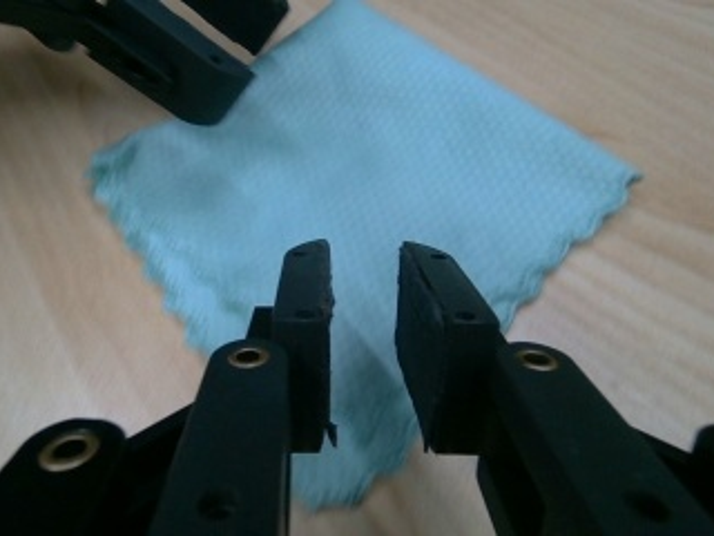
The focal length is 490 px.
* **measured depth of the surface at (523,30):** 19.8 centimetres
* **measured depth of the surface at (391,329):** 12.9 centimetres
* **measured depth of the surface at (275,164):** 16.1 centimetres
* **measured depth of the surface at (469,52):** 19.2 centimetres
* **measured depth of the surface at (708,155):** 16.1 centimetres
